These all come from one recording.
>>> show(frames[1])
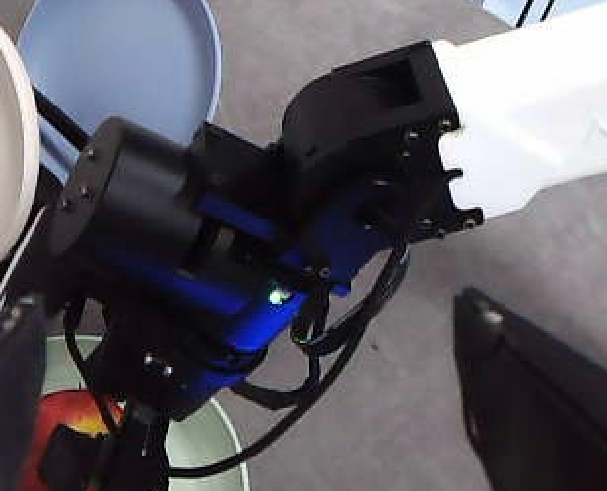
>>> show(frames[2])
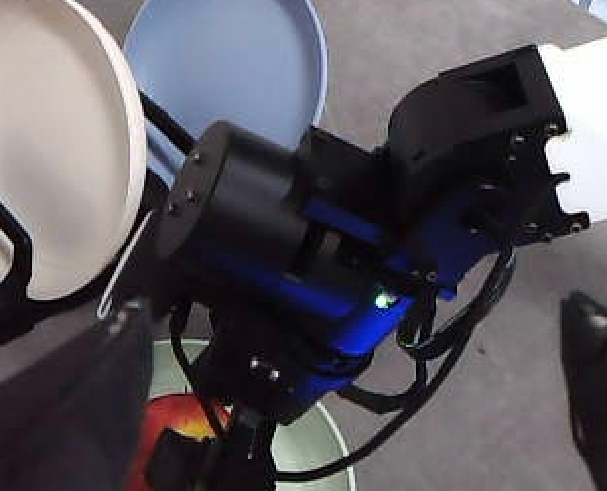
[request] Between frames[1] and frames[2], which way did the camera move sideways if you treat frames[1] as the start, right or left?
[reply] left
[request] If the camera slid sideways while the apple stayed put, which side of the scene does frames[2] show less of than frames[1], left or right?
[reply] right
